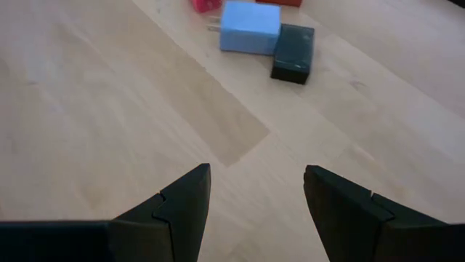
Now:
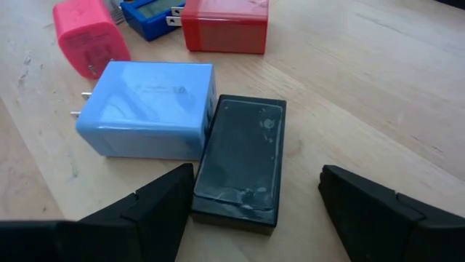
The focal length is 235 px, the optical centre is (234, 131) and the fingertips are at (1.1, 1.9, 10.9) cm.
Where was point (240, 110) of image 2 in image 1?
[295, 30]
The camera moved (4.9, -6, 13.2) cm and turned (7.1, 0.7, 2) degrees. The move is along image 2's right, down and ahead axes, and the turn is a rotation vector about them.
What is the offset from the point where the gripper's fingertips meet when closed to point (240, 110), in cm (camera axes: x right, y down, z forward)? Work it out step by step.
In image 1: (295, 30)
Lens distortion: small
With the camera's turn undone = (295, 30) rotated by (-7.1, -0.7, -2) degrees = (286, 61)
Shift in y = 61 - 110 = -49 px
Pixels from centre = 61 - 131 = -70 px
Depth = (focal length * move down - pixels from centre * move ahead) / shift = (235 * (-6) - (-70) * 13.2) / (-49) = (-1410 - (-924)) / (-49) = -486 / (-49) = 9.9 cm
Right of the camera = (x - centre x) * depth / focal length = (240 - 234) * 9.9 / 235 = 0.3 cm
Down from the camera = (y - centre y) * depth / focal length = (110 - 131) * 9.9 / 235 = -0.9 cm
From the fingertips = (right, down, depth) - fingertips = (0.3, -0.9, 9.9) - (1.1, 1.9, 10.9) = (-0.8, -2.8, -1.0) cm
Would the fingertips close on that exact spot? no
